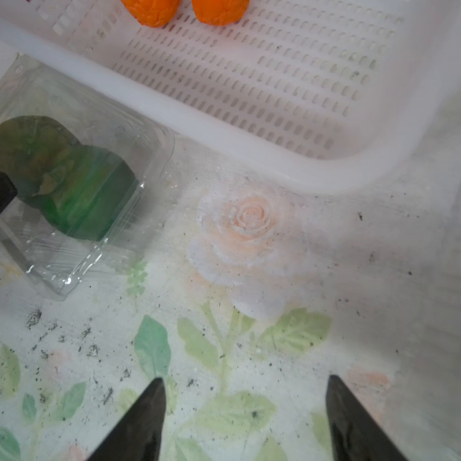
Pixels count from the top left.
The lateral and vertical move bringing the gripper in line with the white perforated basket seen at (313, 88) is 2 inches to the right and 4 inches up.
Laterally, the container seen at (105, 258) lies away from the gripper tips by 5 inches to the left.
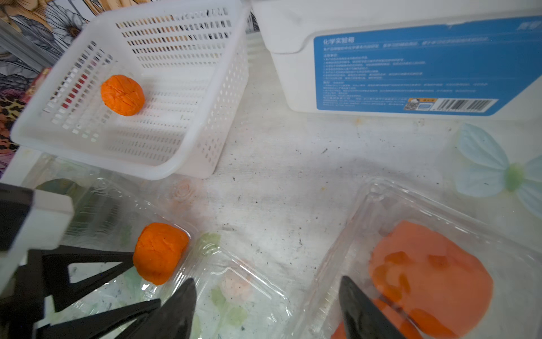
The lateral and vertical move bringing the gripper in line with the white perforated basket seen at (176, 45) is 7 inches to the left and 5 inches up.
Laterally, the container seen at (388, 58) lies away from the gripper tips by 5 inches to the right.
